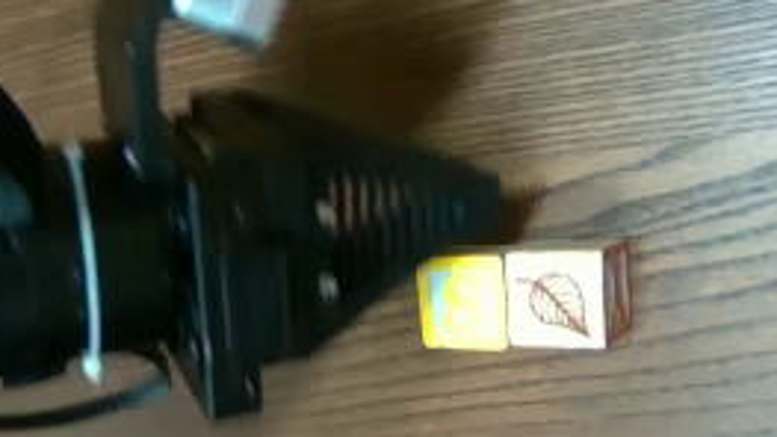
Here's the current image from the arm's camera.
<question>Turning the photo upside down by flipping it top to bottom, on which side would the leaf drawing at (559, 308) appear, right or left?</question>
<answer>right</answer>
<question>Pulling the leaf drawing to centre it in the picture: is the leading edge its left or right side?</question>
<answer>left</answer>
